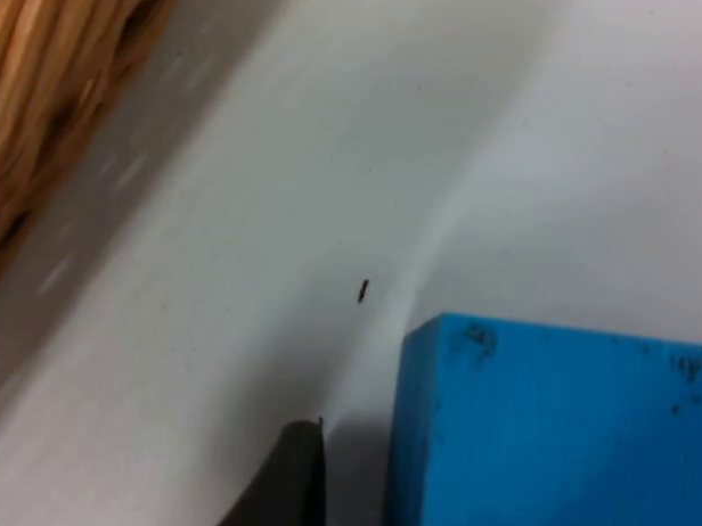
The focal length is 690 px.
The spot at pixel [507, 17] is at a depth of 0.143 m.
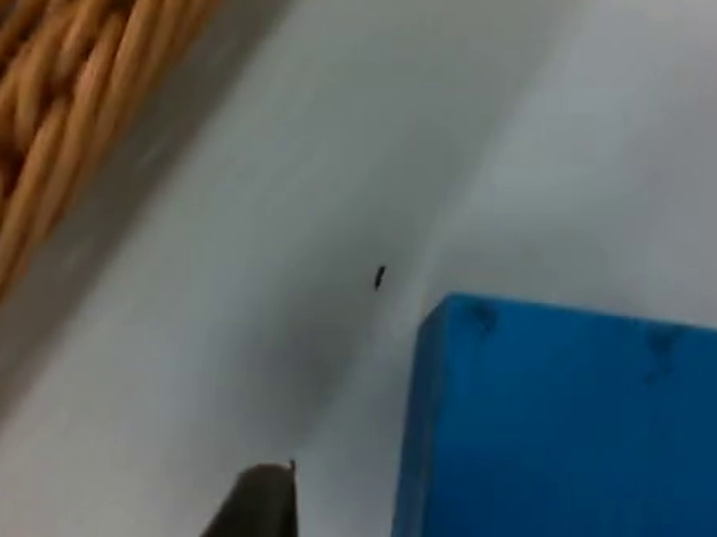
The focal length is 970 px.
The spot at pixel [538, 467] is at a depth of 0.132 m.
